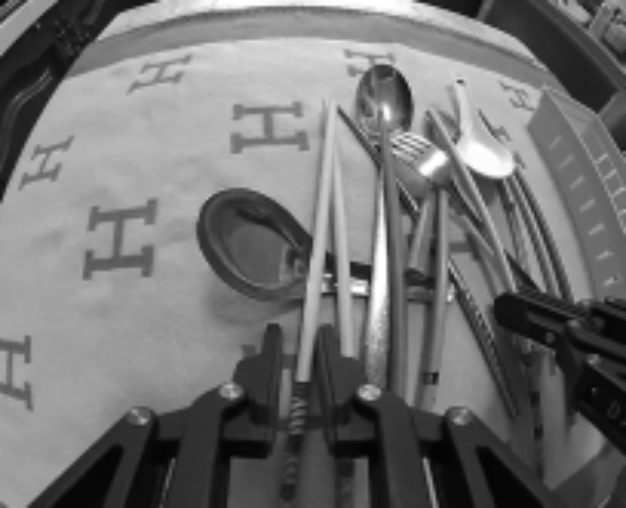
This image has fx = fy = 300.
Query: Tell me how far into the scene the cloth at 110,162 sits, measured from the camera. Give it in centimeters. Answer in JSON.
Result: {"estimate_cm": 15.2}
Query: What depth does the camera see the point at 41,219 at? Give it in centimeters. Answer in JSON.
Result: {"estimate_cm": 13.3}
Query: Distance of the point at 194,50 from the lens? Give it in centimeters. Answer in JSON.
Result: {"estimate_cm": 20.1}
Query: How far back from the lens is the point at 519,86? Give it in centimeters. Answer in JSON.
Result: {"estimate_cm": 24.2}
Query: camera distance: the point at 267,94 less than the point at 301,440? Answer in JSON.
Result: {"estimate": false}
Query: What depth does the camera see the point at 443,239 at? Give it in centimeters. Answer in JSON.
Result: {"estimate_cm": 14.0}
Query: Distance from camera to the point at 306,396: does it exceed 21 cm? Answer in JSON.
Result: {"estimate": false}
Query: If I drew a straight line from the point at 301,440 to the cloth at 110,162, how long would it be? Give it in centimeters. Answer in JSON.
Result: {"estimate_cm": 18.8}
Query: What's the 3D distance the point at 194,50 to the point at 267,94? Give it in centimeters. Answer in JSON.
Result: {"estimate_cm": 10.0}
